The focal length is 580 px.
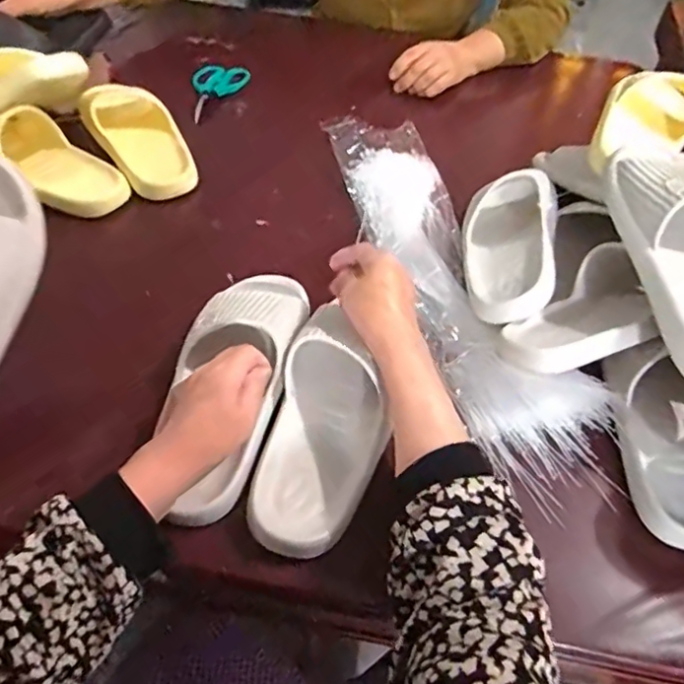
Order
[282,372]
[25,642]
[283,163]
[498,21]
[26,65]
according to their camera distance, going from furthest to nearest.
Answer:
1. [498,21]
2. [283,163]
3. [26,65]
4. [282,372]
5. [25,642]

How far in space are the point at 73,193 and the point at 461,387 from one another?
20.24 inches

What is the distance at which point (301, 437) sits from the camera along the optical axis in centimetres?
50.7

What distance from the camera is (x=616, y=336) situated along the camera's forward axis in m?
0.506

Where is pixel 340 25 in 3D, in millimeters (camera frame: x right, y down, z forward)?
(-2, -596, 1094)

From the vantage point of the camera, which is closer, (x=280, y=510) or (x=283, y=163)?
(x=280, y=510)

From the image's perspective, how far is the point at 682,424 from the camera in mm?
527

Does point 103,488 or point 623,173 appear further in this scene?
point 623,173

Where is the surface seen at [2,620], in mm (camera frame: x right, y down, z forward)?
(-212, 174, 367)

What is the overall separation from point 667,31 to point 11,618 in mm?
1316

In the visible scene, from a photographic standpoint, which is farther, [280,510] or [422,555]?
[280,510]

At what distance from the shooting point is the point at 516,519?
1.214ft

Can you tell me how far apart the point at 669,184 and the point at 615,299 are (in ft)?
0.453

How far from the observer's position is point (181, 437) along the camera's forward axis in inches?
18.06

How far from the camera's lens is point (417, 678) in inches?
12.32

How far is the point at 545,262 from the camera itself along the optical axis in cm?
56.5

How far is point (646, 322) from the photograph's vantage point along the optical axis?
529mm

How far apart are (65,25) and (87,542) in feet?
2.761

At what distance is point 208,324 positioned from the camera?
53.1 centimetres

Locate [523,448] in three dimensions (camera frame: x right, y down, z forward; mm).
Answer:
(164, 96, 515)

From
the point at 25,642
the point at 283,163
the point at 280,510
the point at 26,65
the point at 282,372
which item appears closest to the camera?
the point at 25,642

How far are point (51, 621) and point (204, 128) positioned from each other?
26.58 inches

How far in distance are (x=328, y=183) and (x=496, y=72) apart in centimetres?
41.3
